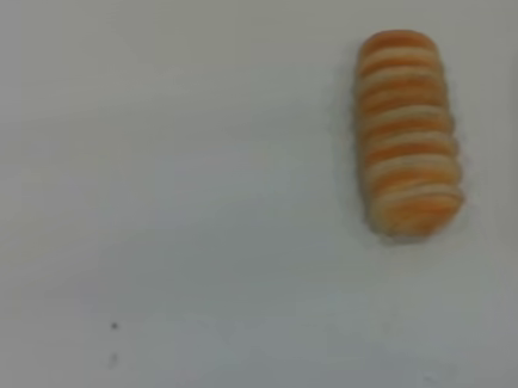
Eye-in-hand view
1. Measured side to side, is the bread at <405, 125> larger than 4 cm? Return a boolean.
true
